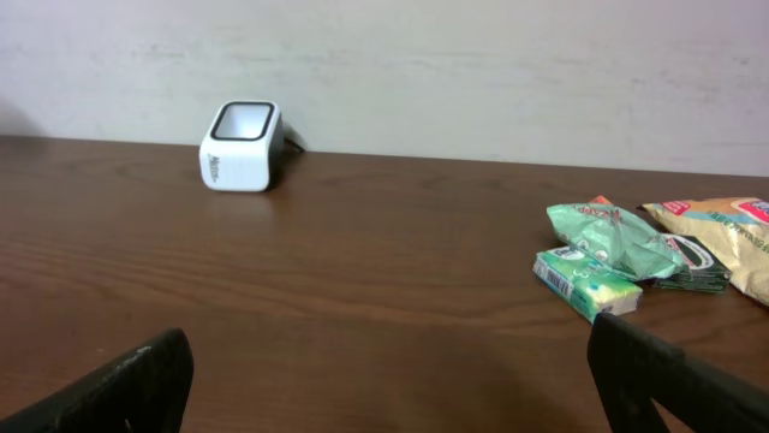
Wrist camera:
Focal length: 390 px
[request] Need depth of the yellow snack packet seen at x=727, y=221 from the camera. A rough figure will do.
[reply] 38 centimeters
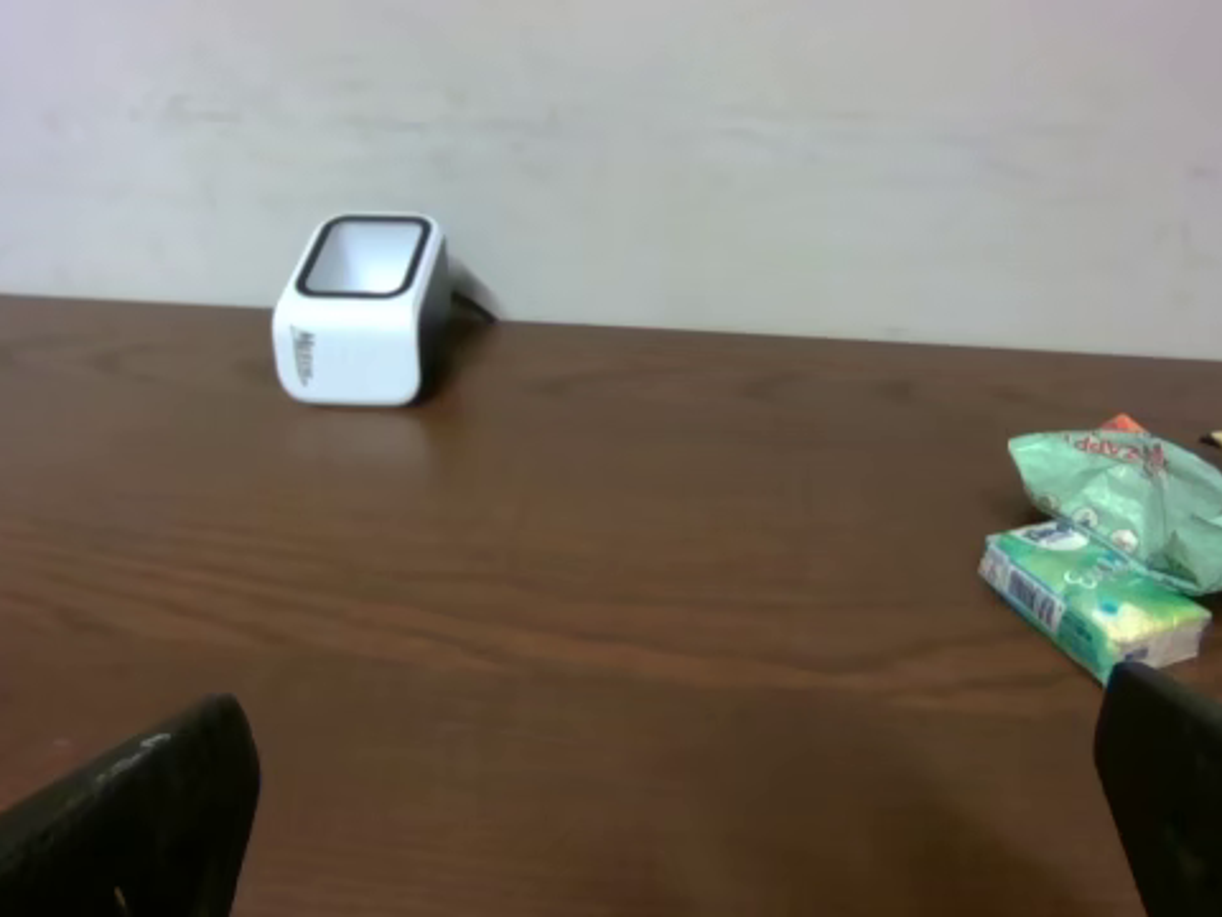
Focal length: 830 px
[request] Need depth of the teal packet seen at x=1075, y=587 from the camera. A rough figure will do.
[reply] 33 centimeters
